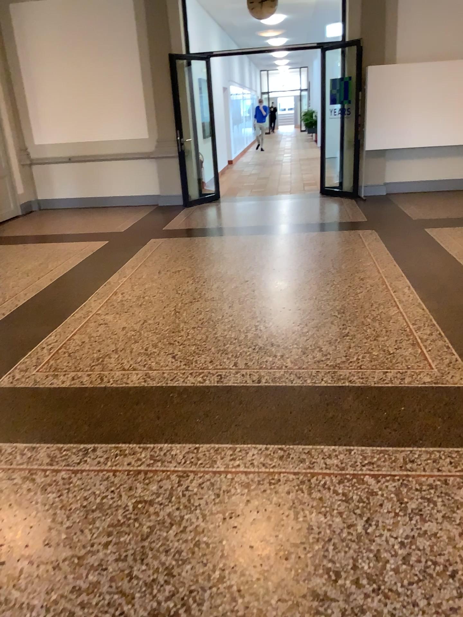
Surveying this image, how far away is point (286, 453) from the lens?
89.4 inches

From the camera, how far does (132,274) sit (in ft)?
16.2

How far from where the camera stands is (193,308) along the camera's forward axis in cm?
403

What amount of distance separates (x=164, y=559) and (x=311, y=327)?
2066mm

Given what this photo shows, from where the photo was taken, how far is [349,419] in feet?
8.15

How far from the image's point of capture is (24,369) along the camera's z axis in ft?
10.6

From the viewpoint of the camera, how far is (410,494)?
1.99 m

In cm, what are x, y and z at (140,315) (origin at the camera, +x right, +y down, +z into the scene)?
(-70, 11, 396)

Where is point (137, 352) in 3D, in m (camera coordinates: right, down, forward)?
(-0.61, 0.33, 3.35)

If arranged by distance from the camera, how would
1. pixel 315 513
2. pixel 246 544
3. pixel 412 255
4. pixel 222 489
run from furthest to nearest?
1. pixel 412 255
2. pixel 222 489
3. pixel 315 513
4. pixel 246 544

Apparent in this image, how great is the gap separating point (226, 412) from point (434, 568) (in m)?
1.20

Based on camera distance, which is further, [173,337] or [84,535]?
[173,337]

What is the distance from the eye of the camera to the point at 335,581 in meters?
1.65

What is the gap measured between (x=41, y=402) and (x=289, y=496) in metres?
1.52

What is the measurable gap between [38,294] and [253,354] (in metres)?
2.37

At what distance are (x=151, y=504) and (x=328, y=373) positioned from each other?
4.29 ft

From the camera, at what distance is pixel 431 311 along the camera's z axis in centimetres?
366

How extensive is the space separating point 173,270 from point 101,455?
284 cm

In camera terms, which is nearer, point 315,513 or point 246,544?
point 246,544

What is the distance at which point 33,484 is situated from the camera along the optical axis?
218 centimetres

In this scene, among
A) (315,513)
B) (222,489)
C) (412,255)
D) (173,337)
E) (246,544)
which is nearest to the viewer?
(246,544)

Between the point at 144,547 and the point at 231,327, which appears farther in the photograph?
the point at 231,327

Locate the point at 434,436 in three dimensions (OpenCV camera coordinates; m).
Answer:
(0.92, 0.61, 2.31)
